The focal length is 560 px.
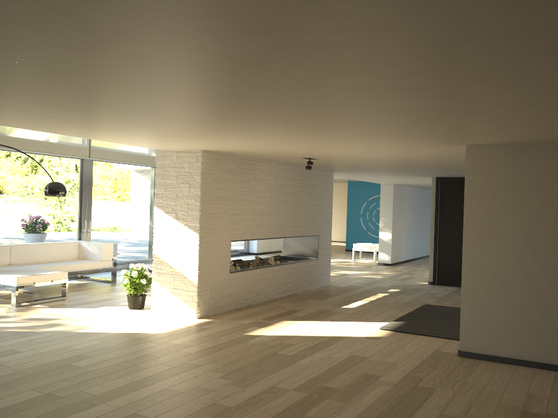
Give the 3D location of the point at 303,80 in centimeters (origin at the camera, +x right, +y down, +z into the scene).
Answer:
(12, -63, 277)

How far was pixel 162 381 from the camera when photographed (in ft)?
13.8

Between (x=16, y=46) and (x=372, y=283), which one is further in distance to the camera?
(x=372, y=283)

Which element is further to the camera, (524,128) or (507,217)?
(507,217)

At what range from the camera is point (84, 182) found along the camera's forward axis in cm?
1013

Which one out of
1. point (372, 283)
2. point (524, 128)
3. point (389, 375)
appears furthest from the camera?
point (372, 283)

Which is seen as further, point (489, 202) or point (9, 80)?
point (489, 202)

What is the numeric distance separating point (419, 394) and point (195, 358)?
190 centimetres

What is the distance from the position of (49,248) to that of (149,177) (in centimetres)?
329

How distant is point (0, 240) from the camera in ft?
28.9

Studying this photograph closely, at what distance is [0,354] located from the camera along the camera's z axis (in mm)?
4821

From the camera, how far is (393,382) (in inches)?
170

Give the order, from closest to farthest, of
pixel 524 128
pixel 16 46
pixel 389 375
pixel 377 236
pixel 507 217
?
pixel 16 46
pixel 524 128
pixel 389 375
pixel 507 217
pixel 377 236

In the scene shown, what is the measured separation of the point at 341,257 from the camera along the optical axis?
15.4m

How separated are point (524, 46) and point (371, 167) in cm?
632

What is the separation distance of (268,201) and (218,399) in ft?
13.9

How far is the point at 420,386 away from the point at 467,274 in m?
1.33

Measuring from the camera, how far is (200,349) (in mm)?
5174

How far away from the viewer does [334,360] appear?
16.1ft

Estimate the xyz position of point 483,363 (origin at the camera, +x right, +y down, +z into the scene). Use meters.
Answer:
(1.81, 1.37, 4.96)

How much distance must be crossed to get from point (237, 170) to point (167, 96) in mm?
3826

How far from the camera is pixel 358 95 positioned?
3.08m

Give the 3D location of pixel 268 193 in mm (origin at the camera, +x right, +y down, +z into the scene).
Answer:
(-140, -221, 7832)
